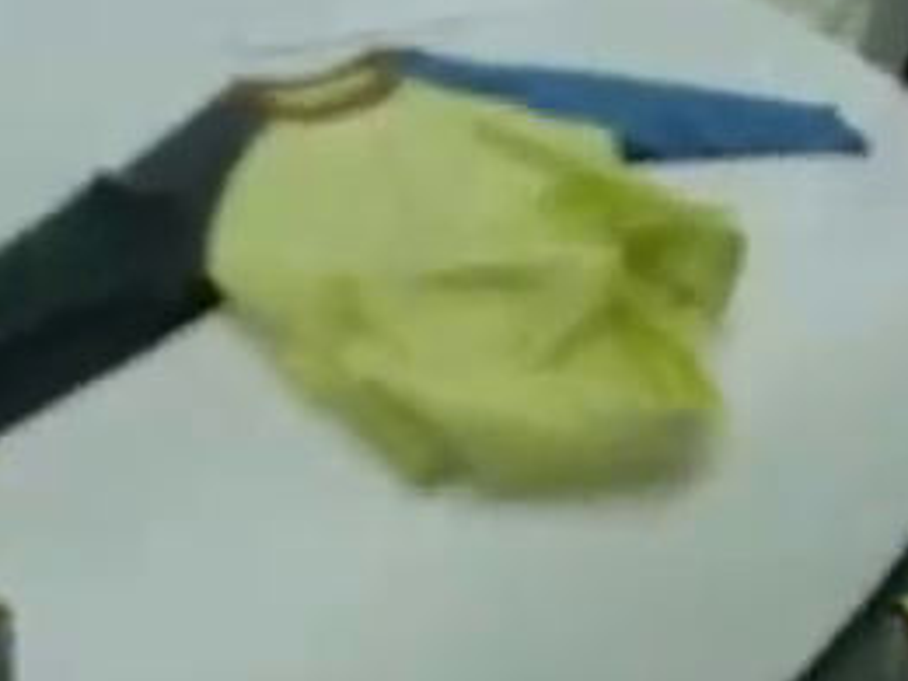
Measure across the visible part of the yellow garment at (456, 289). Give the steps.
Physical size ~ 28.4 cm
Endpoints: (219, 222), (702, 360)
Apparent size = sqrt((702 - 219)**2 + (360 - 222)**2) = 502 px
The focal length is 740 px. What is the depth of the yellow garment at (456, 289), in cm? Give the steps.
Distance from the camera = focal length * physical size / apparent size = 740 * 28.4 / 502 = 41.9 cm
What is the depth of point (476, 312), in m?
0.398
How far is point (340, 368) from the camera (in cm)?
35.6
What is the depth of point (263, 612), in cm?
27.2
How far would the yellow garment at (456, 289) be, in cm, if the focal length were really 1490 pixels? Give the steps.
Distance from the camera = focal length * physical size / apparent size = 1490 * 28.4 / 502 = 84.3 cm
